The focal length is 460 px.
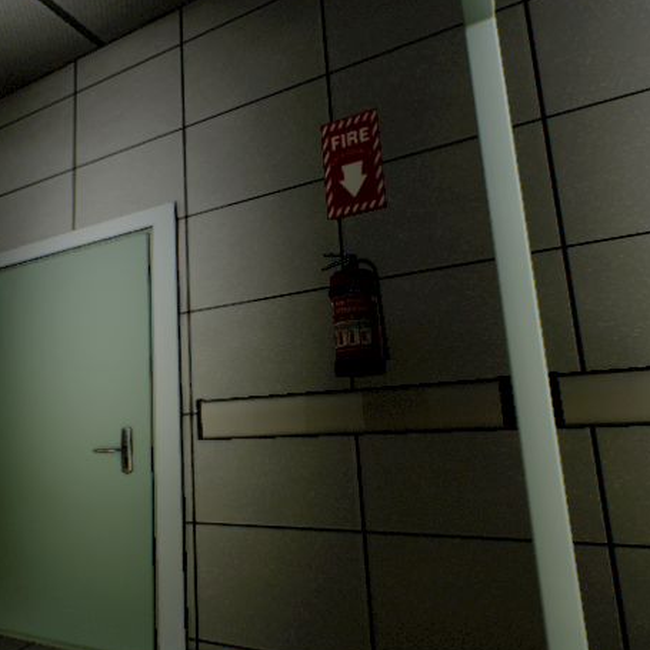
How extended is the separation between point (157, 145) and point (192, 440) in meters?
1.56

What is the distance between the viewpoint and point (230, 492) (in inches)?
79.4

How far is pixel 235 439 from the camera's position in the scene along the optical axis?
2039mm

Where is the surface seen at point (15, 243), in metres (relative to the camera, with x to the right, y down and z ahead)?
(-1.95, -0.51, 2.82)

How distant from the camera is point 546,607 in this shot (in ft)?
2.89

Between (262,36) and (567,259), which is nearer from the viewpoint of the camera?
(567,259)

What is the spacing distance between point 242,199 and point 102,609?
210 centimetres

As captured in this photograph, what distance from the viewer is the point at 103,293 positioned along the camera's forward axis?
2.43 meters

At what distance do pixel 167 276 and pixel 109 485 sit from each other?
3.57ft

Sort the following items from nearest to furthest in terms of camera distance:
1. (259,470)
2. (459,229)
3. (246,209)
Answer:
(459,229), (259,470), (246,209)

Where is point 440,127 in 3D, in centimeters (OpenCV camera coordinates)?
(46, -78, 183)

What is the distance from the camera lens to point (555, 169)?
5.41 feet

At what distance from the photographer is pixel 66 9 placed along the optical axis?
94.5 inches

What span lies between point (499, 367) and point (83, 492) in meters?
2.11

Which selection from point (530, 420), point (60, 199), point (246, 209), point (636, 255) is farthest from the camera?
point (60, 199)

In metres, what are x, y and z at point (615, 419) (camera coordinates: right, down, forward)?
(0.91, 0.30, 1.46)

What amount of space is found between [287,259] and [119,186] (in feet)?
3.88

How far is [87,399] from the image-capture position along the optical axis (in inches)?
94.2

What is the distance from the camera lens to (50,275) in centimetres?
262

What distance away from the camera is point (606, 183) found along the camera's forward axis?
158 cm

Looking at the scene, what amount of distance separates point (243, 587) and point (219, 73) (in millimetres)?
2438

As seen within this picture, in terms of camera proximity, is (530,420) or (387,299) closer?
(530,420)

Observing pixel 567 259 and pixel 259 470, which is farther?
pixel 259 470
